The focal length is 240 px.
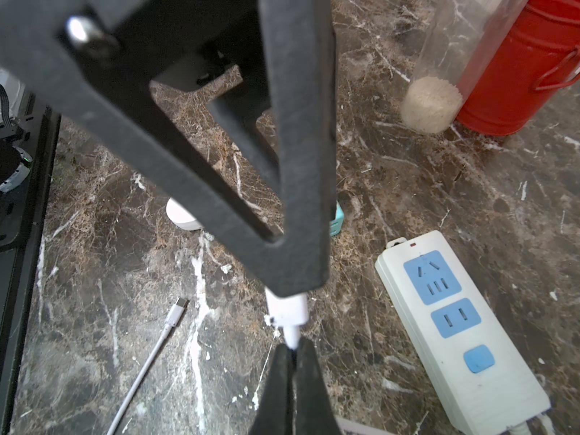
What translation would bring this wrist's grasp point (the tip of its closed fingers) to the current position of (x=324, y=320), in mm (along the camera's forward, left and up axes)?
(120, -29, -35)

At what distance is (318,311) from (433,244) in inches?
4.48

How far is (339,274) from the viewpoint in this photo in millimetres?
233

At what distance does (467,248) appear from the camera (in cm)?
23.5

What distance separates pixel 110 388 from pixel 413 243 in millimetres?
281

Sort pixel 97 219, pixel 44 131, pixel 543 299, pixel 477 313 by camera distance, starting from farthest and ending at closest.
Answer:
pixel 44 131
pixel 97 219
pixel 543 299
pixel 477 313

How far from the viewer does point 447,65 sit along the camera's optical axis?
23.3 centimetres

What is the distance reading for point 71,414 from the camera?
0.201m

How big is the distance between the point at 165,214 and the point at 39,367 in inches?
6.31

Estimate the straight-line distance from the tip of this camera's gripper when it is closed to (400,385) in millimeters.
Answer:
148

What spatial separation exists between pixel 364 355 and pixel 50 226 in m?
0.358

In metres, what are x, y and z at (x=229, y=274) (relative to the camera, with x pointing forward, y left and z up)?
(0.241, 0.059, -0.052)

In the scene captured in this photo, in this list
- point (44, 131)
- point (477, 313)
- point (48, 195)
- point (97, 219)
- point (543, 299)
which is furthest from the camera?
point (44, 131)

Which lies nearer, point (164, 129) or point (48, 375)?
point (164, 129)

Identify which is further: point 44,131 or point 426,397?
point 44,131

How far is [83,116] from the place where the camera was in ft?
0.161

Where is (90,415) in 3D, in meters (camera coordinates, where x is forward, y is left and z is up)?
(0.199, 0.161, -0.149)

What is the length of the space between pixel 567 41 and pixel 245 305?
355mm

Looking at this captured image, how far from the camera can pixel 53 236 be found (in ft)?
0.902

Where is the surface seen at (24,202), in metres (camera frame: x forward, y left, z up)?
(0.284, 0.305, 0.016)

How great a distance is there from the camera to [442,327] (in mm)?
179

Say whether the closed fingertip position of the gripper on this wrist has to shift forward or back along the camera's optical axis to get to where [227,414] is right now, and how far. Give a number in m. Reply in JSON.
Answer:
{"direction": "forward", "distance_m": 0.096}

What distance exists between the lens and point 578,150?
10.80 inches

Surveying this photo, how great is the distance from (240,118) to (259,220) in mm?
75

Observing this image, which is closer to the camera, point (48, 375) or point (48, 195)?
point (48, 375)

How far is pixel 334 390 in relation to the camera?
0.193 m

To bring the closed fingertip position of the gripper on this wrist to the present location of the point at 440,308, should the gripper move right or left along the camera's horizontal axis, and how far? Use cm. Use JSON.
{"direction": "right", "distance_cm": 11.3}
